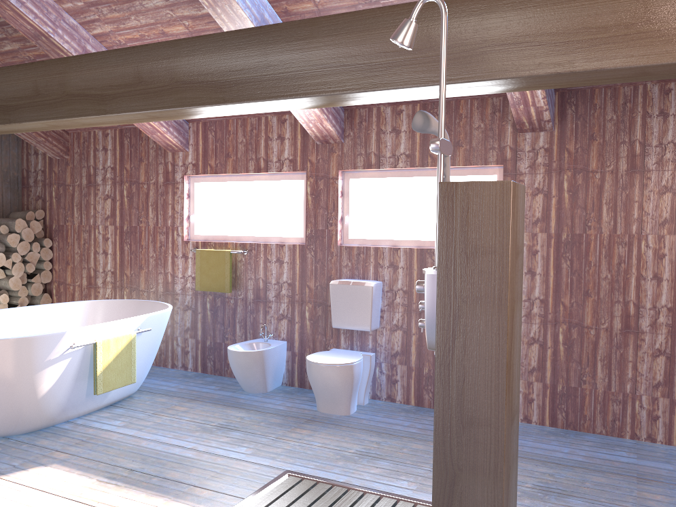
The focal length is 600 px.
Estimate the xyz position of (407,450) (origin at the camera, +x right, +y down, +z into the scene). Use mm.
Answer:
(413, 1161, 3552)

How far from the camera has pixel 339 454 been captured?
3.47 meters

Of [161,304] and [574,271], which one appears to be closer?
[574,271]

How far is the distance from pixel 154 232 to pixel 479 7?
149 inches

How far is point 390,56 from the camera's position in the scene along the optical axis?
290cm

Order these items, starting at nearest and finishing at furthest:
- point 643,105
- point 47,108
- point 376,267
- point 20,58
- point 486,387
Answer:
point 486,387 < point 643,105 < point 47,108 < point 376,267 < point 20,58

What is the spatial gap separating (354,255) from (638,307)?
6.48 ft

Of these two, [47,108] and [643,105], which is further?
[47,108]

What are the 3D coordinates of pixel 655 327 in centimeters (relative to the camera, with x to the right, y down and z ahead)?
(196, 46, 370)

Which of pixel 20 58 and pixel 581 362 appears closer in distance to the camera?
pixel 581 362

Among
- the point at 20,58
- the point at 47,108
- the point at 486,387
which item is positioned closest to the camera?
the point at 486,387

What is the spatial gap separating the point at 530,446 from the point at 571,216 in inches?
58.0

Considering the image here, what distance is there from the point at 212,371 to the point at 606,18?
4091 mm

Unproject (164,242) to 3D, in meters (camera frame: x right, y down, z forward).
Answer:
(-1.58, -0.10, 5.49)

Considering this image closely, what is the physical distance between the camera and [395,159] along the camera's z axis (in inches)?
175

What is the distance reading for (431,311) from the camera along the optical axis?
2.24 m

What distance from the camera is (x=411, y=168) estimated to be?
4.43 meters

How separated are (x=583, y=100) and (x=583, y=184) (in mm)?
540

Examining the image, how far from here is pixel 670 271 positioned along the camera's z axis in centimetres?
365

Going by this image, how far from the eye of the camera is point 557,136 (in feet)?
12.9

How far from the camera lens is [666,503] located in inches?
114

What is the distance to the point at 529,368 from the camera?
4.05 meters

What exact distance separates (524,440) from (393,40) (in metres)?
2.62
